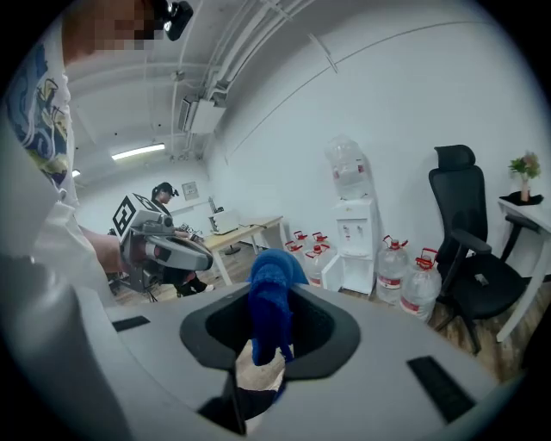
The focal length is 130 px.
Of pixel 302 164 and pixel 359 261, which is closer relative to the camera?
pixel 359 261

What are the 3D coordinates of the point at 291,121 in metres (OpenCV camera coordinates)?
(0.189, -1.167, 1.320)

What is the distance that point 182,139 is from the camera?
9.024 ft

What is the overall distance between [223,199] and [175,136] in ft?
7.008

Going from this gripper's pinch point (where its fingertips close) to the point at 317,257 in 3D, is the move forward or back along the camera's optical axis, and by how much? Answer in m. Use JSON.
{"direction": "forward", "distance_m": 0.972}

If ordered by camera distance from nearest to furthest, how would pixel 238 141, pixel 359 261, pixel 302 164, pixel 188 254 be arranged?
pixel 188 254 < pixel 359 261 < pixel 302 164 < pixel 238 141

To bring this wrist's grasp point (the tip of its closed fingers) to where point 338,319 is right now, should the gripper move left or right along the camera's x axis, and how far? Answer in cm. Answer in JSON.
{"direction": "right", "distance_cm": 3.9}

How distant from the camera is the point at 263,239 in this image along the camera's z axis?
2.600 m

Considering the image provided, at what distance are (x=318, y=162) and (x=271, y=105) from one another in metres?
1.078

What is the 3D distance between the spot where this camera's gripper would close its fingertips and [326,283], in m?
1.050

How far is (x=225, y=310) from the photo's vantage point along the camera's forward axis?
64 millimetres

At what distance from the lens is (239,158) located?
2342 mm

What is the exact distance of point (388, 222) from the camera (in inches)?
36.52

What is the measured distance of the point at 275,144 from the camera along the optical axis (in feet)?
5.300

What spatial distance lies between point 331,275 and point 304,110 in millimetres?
1672

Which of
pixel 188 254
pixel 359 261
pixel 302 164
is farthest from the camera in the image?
pixel 302 164

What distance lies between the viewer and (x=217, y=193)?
377.6cm

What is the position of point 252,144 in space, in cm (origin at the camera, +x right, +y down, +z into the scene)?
(-37.6, -123.9, 195.3)

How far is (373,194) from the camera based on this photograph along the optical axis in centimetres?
94.2

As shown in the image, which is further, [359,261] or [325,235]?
[325,235]

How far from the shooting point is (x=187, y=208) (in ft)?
12.188

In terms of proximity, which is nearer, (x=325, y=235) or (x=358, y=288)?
(x=358, y=288)

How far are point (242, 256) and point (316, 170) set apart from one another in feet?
7.364

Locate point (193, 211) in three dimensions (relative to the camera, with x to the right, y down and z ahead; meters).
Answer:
(-2.681, -0.260, 3.830)

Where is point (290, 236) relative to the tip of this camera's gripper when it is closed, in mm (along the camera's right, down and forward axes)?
(231, 200, 1805)

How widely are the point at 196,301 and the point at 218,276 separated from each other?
2.410 m

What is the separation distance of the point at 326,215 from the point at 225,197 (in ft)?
9.336
